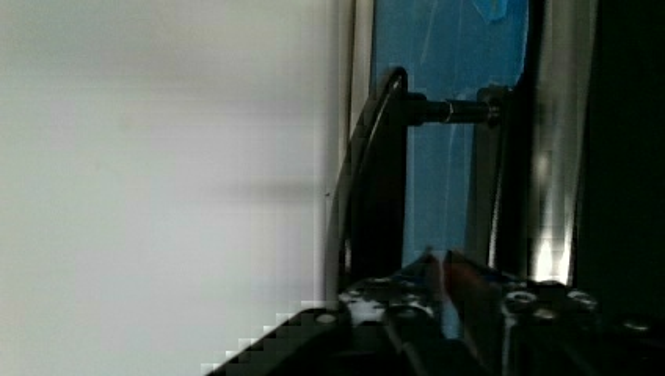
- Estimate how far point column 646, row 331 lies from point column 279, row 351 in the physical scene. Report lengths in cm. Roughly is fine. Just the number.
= 8
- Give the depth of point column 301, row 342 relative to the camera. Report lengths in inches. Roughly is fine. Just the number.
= 4
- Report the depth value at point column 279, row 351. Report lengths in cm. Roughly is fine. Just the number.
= 10
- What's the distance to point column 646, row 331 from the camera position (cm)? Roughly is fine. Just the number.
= 10
